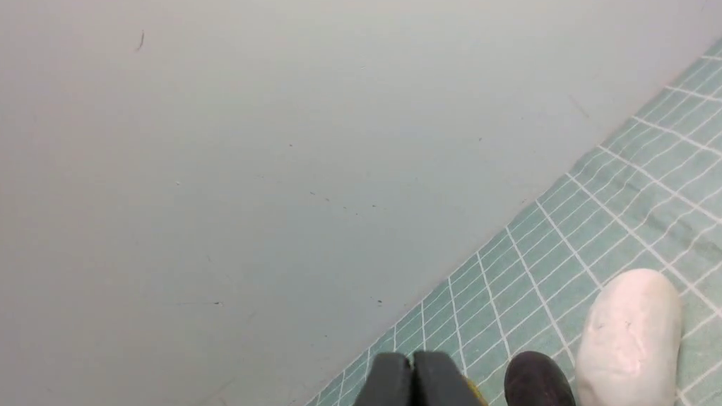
nearer of point x=496, y=389 and point x=116, y=323: point x=496, y=389
point x=65, y=157 distance to camera: 70.7 centimetres
point x=485, y=36 range from camera: 70.7 centimetres
point x=275, y=239 camera distance: 76.8 centimetres
point x=22, y=371 distance from lens: 79.4 centimetres
depth to point x=236, y=309: 79.6 centimetres
